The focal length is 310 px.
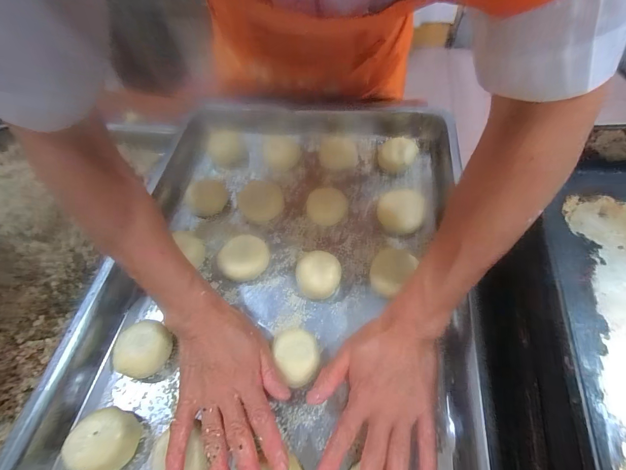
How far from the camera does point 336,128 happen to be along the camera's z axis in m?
0.496

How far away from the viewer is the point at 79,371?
295 mm

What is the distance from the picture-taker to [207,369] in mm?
272

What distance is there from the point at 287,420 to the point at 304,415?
1.6cm

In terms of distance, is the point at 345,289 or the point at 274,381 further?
the point at 345,289

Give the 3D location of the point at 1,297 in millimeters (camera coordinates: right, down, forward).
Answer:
(-341, 69, 336)

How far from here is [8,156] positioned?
508 mm

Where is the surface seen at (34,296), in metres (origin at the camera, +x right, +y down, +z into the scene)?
(-0.319, 0.071, 0.352)

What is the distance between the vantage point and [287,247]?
38.9cm

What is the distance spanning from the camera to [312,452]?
0.917ft

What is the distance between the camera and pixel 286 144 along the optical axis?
1.566 ft

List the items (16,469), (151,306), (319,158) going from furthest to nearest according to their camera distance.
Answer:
(319,158)
(151,306)
(16,469)

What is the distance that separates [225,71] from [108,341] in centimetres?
47.0

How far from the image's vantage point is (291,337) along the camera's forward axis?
30.4cm

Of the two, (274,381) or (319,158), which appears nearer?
(274,381)

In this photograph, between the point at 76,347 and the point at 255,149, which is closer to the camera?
the point at 76,347

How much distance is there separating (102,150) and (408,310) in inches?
12.51

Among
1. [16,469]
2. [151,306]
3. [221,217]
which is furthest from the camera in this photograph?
[221,217]

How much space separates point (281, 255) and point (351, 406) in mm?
184

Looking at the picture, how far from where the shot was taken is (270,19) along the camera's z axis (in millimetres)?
517

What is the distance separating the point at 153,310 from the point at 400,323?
0.273 m

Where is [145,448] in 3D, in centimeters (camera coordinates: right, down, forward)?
(-15.2, 19.4, 27.9)

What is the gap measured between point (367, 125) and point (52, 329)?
1.638 ft
